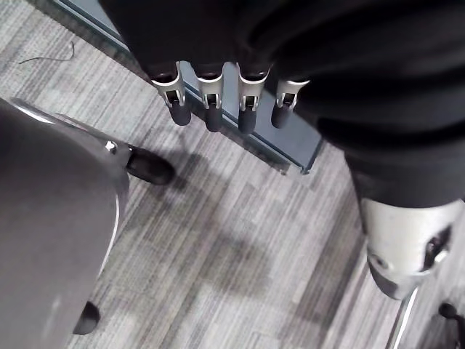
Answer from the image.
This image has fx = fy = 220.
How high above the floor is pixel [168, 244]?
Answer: 0 mm.
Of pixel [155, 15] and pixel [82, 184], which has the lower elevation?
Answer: Pixel [82, 184].
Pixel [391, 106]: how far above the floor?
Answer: 568 mm.
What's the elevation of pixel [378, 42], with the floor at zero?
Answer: 576 mm.
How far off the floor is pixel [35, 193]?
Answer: 468 mm.
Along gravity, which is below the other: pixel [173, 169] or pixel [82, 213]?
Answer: Pixel [173, 169].
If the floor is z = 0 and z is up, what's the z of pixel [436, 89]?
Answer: 578 mm.
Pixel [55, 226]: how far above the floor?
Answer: 454 mm.
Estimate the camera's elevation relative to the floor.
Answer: 615 mm.
